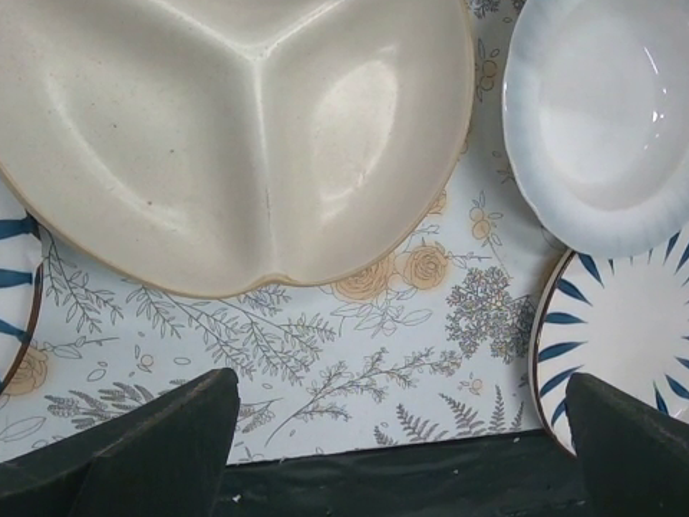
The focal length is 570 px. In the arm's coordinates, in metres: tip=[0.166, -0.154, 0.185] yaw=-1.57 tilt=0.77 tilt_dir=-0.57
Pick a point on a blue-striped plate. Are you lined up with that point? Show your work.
Blue-striped plate: at (645, 322)
Where the gripper would land if lowered straight down: (272, 293)
Gap right in the image ≈ 0.280 m
Gap up in the image ≈ -0.051 m
Image right, in the arm's axes = (cos(yaw), sin(yaw)) = (cos(-1.57), sin(-1.57)) = (0.001, -1.000)
Image up, in the arm's axes = (-sin(yaw), cos(yaw)) = (1.000, 0.001)
Move = gap right * image right + gap up * image up = 0.280 * (0.001, -1.000) + (-0.051) * (1.000, 0.001) = (-0.051, -0.280) m
Target = tip + move = (0.166, -0.154) + (-0.051, -0.280) = (0.115, -0.434) m
Length of the move = sqrt((-0.051)^2 + (-0.280)^2) = 0.285 m
Lined up (within 0.02 m)? 0.285 >= 0.02, so no
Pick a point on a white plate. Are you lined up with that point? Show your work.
White plate: at (623, 78)
Where the gripper would land if lowered straight down: (272, 293)
Gap right in the image ≈ 0.227 m
Gap up in the image ≈ 0.113 m
Image right, in the arm's axes = (cos(yaw), sin(yaw)) = (cos(-1.57), sin(-1.57)) = (0.001, -1.000)
Image up, in the arm's axes = (-sin(yaw), cos(yaw)) = (1.000, 0.001)
Move = gap right * image right + gap up * image up = 0.227 * (0.001, -1.000) + 0.113 * (1.000, 0.001) = (0.113, -0.227) m
Target = tip + move = (0.166, -0.154) + (0.113, -0.227) = (0.279, -0.381) m
Length of the move = sqrt(0.113^2 + (-0.227)^2) = 0.254 m
Lined up (within 0.02 m)? 0.254 >= 0.02, so no
